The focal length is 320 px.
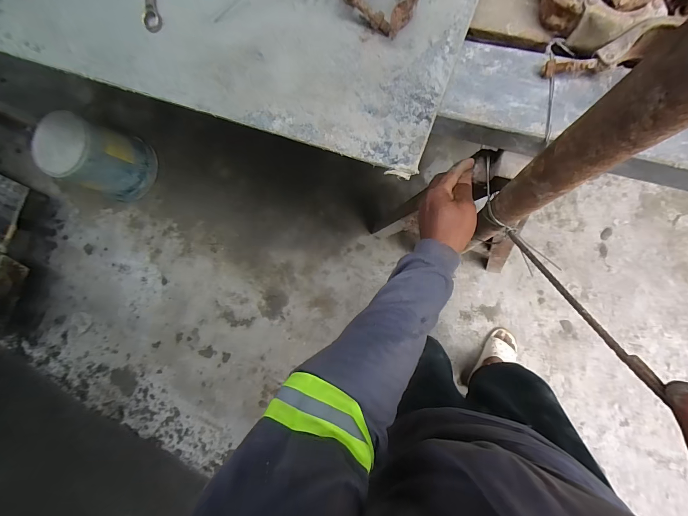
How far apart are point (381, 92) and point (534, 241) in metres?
1.018

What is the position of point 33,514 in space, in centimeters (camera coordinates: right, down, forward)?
(-91.2, 75.5, 93.0)

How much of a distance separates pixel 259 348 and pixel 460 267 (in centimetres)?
90.4

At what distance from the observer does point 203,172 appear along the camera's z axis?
4.652ft

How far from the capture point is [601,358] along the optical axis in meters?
1.134

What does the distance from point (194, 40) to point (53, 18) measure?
0.277 m

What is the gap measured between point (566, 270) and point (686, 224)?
42.2 centimetres

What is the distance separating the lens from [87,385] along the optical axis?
4.682 feet

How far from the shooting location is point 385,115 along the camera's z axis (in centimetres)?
39.2

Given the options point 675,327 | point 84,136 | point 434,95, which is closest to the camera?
point 434,95

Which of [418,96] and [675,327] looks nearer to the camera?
[418,96]

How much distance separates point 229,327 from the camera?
1.364m

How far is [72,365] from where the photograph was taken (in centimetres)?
140.5

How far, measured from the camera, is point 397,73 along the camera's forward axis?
0.394m

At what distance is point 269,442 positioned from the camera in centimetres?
26.8

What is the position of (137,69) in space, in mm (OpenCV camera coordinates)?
(-302, -277, 463)

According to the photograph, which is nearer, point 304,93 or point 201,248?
point 304,93

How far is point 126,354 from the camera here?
1.484 meters

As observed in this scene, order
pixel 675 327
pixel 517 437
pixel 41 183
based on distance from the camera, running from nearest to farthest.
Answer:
1. pixel 517 437
2. pixel 675 327
3. pixel 41 183

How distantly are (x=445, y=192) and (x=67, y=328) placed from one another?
1.698 metres

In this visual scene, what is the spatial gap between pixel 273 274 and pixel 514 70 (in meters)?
1.147

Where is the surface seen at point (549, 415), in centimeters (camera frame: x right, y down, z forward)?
(37.6, 28.9, 58.0)

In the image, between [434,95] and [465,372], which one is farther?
[465,372]
